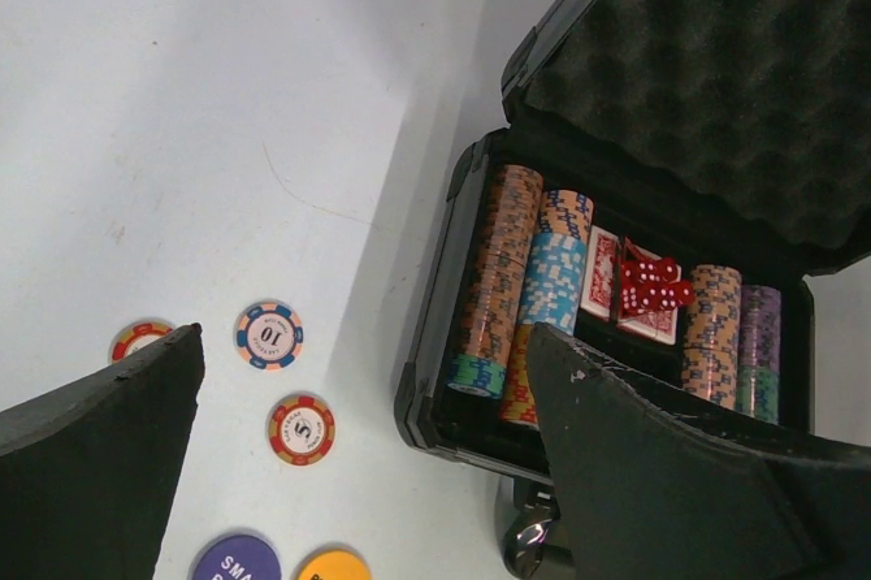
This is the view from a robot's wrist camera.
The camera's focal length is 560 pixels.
Prompt: Please report the distance between the fingertips and the case at x=710, y=78.
Response: roughly 32.3 cm

